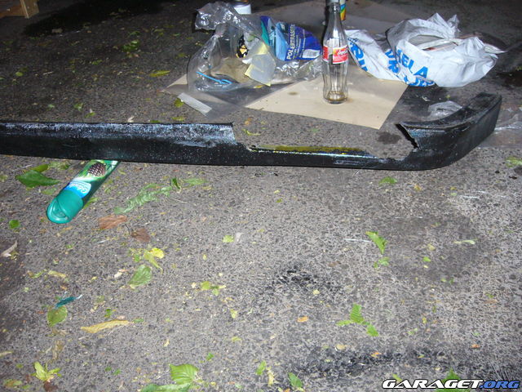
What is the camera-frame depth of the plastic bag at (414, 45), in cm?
144.4
